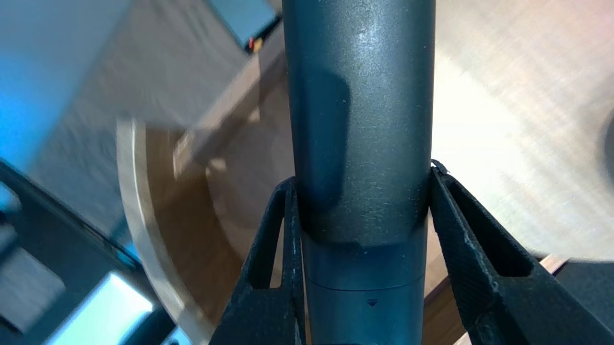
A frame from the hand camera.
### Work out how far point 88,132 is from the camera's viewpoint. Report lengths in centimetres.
77.4 cm

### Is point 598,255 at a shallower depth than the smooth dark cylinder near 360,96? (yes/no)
No

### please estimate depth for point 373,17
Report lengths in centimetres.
8.6 cm

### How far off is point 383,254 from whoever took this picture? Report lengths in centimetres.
10.0 cm

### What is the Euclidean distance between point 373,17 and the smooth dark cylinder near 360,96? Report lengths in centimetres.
2.2 cm

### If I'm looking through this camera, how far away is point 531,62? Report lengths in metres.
0.195 m

